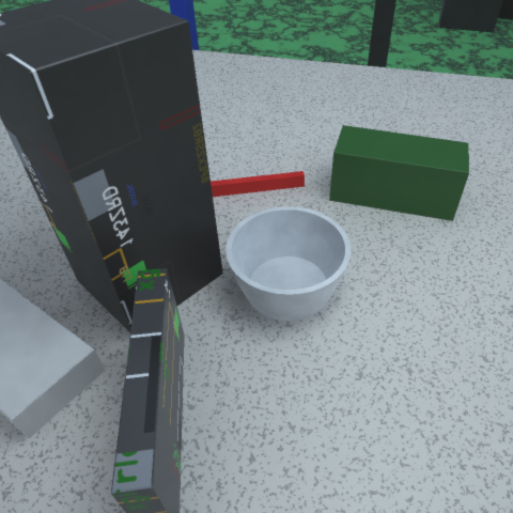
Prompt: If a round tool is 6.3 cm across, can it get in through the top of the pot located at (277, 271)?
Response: Yes.

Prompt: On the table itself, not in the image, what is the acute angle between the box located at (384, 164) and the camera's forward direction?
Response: Approx. 70 degrees.

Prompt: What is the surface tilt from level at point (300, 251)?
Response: Approx. 72 degrees.

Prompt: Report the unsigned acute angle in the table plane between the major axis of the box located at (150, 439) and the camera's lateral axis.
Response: Approx. 85 degrees.

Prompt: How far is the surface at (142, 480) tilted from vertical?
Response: Approx. 90 degrees.

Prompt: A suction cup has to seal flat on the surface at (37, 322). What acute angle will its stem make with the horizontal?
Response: Approx. 90 degrees.

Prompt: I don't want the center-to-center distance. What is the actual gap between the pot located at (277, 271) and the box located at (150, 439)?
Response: Approx. 5.1 cm.

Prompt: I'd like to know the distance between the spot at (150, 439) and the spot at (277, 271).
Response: Approx. 22.4 cm.

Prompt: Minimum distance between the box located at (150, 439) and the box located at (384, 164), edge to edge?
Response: Approx. 22.9 cm.

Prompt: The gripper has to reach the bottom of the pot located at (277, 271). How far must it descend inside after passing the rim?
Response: Approx. 5.0 cm.

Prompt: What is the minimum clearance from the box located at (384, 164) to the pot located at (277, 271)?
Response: Approx. 8.4 cm.

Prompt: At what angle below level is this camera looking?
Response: Approx. 46 degrees.

